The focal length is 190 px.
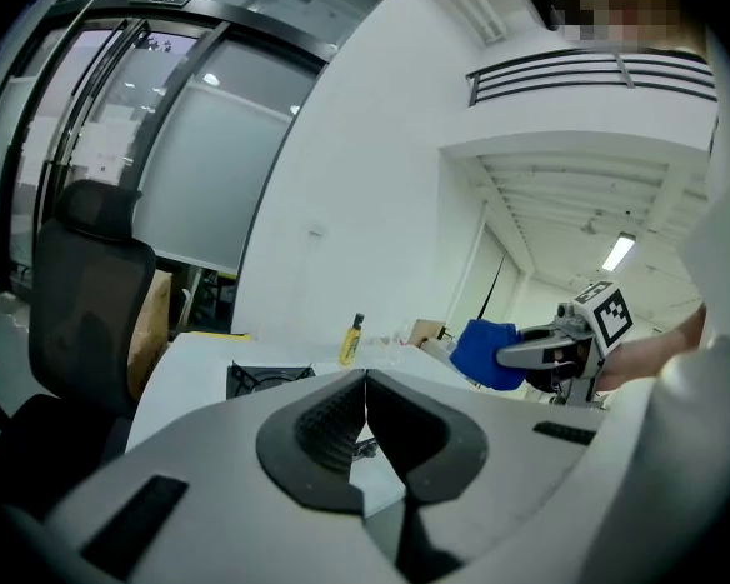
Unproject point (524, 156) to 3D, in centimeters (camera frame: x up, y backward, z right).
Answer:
(127.7, -123.1, 154.6)

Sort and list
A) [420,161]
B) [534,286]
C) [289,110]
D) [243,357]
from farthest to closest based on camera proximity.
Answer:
[534,286] > [420,161] > [289,110] > [243,357]

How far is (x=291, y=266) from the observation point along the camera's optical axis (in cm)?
113.2

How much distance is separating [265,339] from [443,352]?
172.4 centimetres

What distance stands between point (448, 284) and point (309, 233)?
1.69 m

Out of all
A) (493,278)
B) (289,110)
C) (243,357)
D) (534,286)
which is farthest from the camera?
(534,286)

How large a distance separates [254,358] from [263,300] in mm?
641

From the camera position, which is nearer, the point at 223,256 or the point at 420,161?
the point at 223,256

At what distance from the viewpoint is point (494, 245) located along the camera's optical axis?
2.90m

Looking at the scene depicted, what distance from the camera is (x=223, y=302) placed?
5.633 ft

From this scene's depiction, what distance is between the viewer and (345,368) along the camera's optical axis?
679mm

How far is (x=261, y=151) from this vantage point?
3.427 feet

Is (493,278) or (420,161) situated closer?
(420,161)

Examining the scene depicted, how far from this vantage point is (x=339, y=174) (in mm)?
1083

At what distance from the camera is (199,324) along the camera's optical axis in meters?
1.48

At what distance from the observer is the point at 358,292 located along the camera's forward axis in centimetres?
145.5

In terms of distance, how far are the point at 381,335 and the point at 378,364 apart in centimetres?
98.3

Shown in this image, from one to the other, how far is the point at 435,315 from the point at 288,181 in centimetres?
200.6

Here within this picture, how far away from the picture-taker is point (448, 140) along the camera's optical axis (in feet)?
4.45

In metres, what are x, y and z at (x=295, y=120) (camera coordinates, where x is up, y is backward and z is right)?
(1.028, -0.845, -0.422)

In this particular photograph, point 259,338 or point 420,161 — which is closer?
point 259,338

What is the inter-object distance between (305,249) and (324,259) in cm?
14.5

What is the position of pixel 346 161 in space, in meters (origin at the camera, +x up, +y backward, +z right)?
(0.853, -1.076, -0.120)
